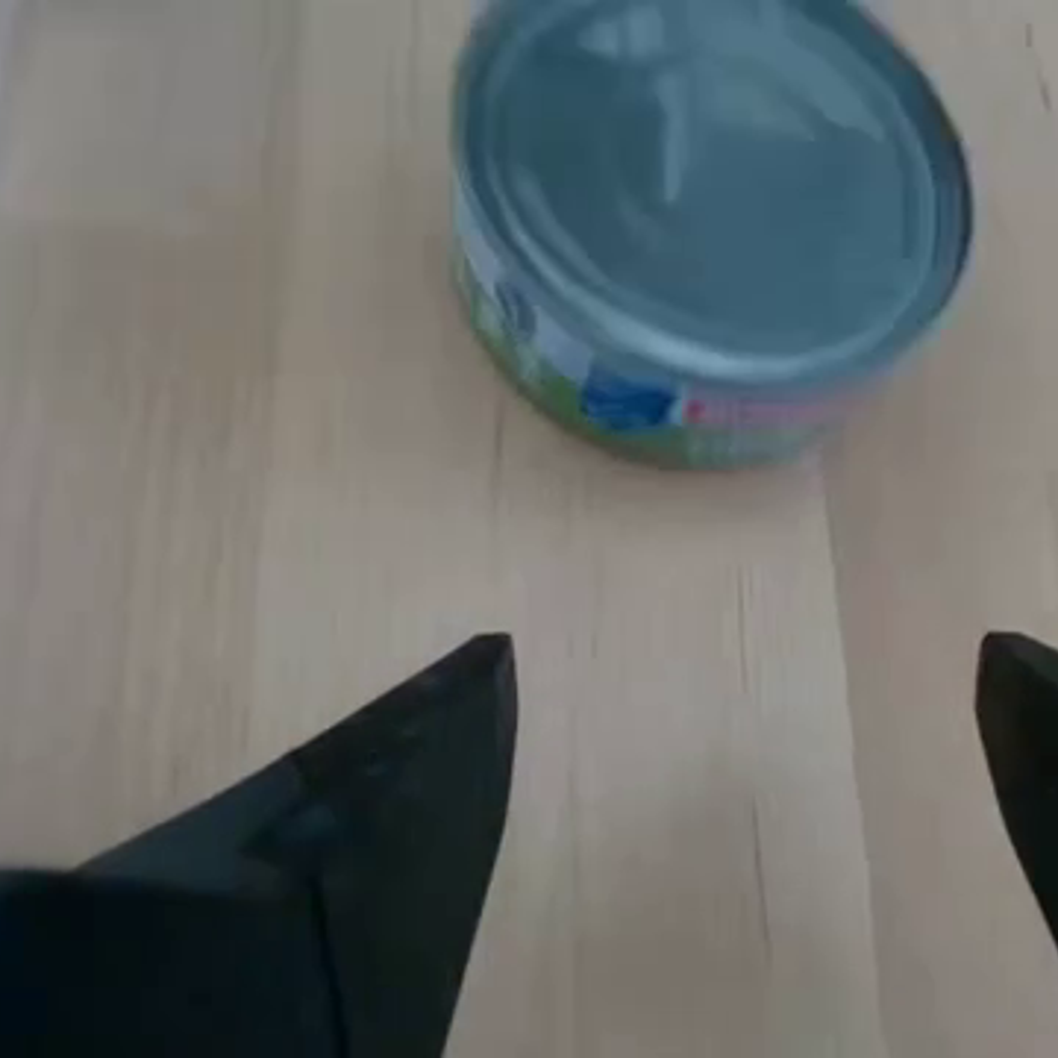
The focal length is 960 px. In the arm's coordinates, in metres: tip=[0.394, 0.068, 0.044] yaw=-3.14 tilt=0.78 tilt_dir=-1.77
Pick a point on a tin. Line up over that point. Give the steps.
Tin: pixel (712, 180)
Going straight down, the gripper lands at: (664, 760)
Error right in the image ≈ 0.000 m
Error up in the image ≈ 0.084 m
Image right, in the arm's axes = (cos(yaw), sin(yaw)) = (cos(-3.14), sin(-3.14)) = (-1.000, -0.002)
Image up, in the arm's axes = (-sin(yaw), cos(yaw)) = (0.002, -1.000)
Move = error right × image right + error up × image up = 0.000 × (-1.000, -0.002) + 0.084 × (0.002, -1.000) = (0.000, -0.084) m
New position = tip + move = (0.394, 0.068) + (0.000, -0.084) = (0.394, -0.016) m
Length of the move = √(0.000² + (-0.084)²) = 0.084 m
Lined up to begin with (within 0.02 m)? 0.084 ≥ 0.02, so no
